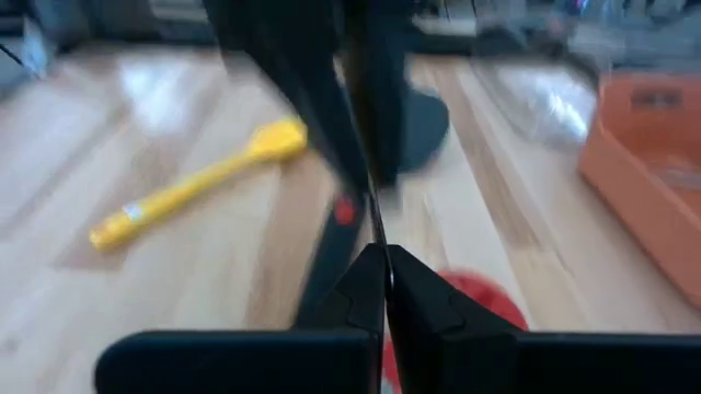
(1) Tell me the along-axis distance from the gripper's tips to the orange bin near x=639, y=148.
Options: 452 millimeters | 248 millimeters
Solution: 248 millimeters
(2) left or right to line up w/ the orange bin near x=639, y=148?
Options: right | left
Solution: right
